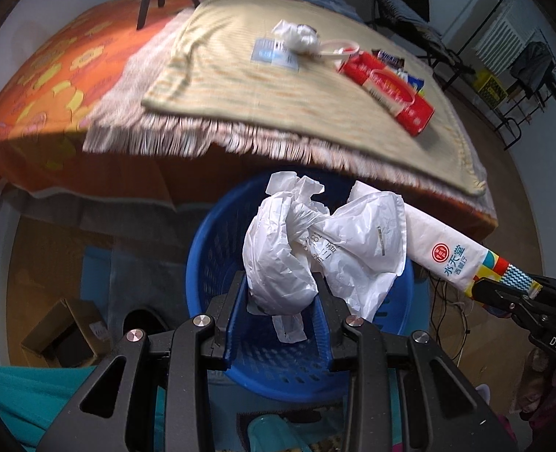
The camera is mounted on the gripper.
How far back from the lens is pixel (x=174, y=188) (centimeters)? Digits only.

25.8

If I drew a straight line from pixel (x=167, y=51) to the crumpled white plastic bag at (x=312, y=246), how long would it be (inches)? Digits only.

10.8

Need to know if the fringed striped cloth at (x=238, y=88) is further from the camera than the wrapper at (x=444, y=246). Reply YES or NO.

YES

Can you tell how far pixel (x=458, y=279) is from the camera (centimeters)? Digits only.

12.9

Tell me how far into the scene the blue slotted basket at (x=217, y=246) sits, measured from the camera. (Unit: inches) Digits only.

8.8

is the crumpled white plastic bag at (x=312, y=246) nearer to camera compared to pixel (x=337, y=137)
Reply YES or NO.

YES

